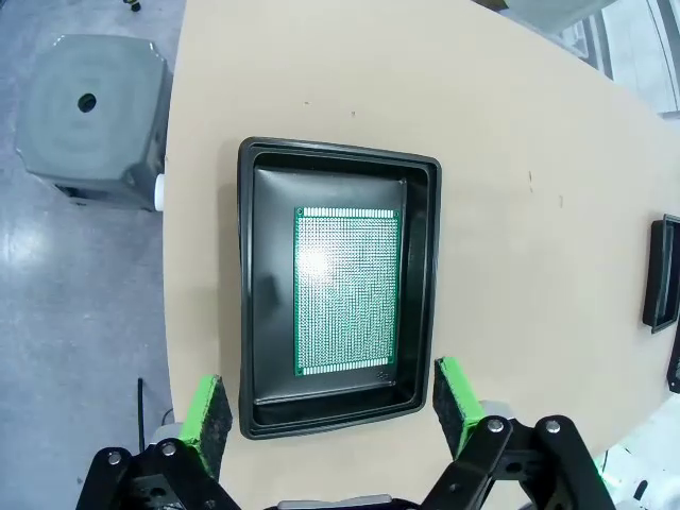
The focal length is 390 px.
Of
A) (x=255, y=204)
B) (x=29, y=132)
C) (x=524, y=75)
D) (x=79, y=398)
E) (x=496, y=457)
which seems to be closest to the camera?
(x=496, y=457)

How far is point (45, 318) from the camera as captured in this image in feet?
2.996

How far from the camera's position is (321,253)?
0.262 meters

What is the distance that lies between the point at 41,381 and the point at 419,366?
4.020 ft

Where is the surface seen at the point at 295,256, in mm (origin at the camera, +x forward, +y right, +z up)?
(255, -29, 3)

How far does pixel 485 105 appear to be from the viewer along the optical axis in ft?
1.001

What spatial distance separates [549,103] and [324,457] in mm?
403

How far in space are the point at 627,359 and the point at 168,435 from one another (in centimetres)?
62.5

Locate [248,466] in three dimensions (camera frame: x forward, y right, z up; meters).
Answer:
(0.256, -0.068, -0.156)

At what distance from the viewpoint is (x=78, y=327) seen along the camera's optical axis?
3.133 feet

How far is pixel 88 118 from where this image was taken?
0.553 metres

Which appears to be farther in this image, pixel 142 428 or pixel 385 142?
pixel 142 428

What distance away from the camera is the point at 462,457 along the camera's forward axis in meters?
0.085

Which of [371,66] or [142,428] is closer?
[371,66]

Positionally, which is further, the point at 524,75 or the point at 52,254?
the point at 52,254

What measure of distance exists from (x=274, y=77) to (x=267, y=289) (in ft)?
0.472

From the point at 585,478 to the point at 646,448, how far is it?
143.2 centimetres

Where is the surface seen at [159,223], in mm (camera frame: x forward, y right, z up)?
(1020, -513, 106)

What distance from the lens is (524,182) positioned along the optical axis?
330mm

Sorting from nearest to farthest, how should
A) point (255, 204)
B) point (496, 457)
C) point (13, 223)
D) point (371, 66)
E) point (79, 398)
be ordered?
point (496, 457) < point (255, 204) < point (371, 66) < point (13, 223) < point (79, 398)

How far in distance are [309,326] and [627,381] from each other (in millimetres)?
554

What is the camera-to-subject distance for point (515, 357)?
34.9cm

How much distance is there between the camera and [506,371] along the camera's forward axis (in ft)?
1.132
